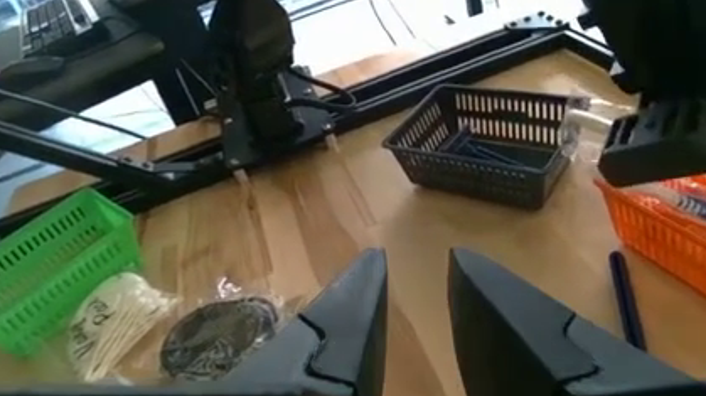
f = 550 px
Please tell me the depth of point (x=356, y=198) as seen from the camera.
Looks like 53.1 centimetres.
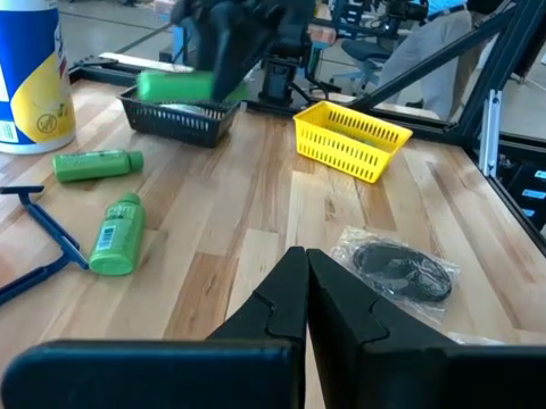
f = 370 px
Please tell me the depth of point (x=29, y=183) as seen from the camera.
Looks like 40.7 centimetres.
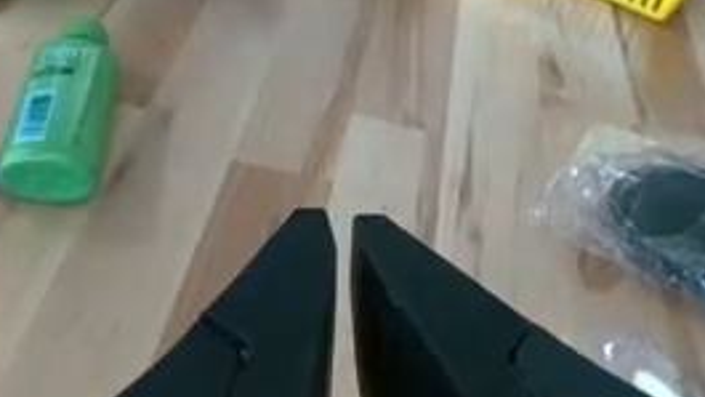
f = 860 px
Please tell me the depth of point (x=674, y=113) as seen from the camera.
Looks like 44.1 centimetres.
